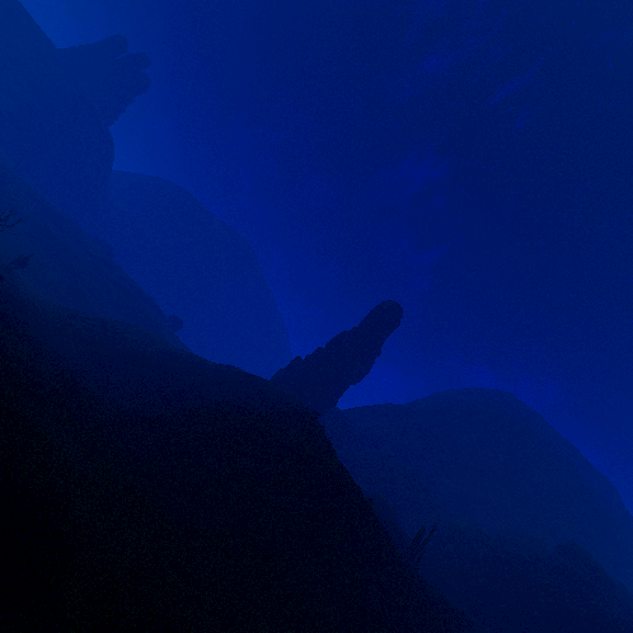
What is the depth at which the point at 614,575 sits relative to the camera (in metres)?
73.9

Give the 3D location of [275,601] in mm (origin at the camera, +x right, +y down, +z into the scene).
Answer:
(-2283, 16415, 23584)

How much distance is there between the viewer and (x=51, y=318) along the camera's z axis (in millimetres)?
51379

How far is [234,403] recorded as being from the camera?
148 ft

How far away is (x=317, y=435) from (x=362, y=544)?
1127 cm

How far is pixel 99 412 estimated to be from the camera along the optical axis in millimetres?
34933

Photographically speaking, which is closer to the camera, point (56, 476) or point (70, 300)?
point (56, 476)

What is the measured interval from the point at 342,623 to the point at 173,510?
12.5 m

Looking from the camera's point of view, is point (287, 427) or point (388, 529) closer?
point (287, 427)

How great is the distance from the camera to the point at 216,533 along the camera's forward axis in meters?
25.9

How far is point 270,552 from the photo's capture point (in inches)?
1015

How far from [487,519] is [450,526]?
71.3ft

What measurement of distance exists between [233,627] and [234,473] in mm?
11698

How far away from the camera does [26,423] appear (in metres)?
21.6

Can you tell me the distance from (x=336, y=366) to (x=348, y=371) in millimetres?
2454

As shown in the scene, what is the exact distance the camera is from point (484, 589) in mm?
45788

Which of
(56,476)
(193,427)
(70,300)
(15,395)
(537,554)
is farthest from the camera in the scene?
(70,300)

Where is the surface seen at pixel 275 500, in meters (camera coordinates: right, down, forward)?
(-2.79, 12.92, 28.93)

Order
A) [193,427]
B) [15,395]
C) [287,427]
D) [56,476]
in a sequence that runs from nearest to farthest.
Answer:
1. [56,476]
2. [15,395]
3. [193,427]
4. [287,427]

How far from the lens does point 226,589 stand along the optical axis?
2300 centimetres

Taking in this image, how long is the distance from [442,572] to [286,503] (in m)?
33.2

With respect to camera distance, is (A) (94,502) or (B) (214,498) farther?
(B) (214,498)

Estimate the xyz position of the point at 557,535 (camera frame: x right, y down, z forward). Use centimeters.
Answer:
(4595, 4160, 7340)
